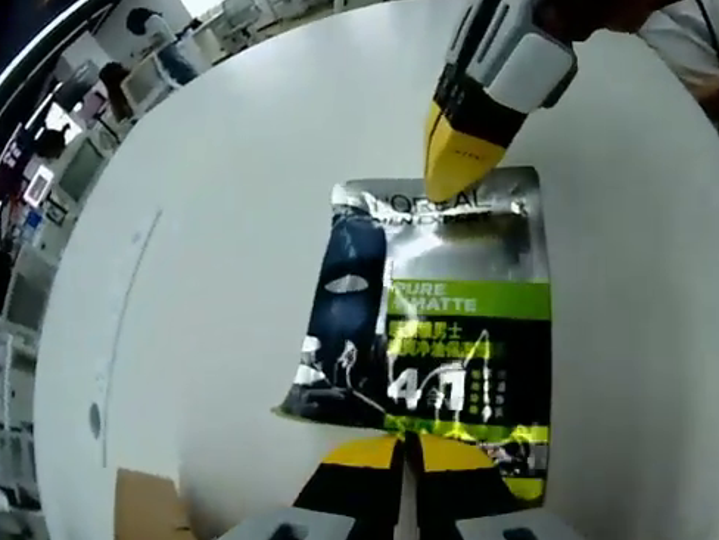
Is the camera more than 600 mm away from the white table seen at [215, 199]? nope
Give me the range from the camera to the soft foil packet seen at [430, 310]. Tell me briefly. Close to 146 mm.
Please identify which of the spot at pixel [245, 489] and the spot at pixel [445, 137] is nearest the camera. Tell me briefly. Closer: the spot at pixel [445, 137]
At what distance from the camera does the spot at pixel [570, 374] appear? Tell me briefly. Maybe 111 mm.
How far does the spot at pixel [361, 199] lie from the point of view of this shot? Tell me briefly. 194 mm, roughly.
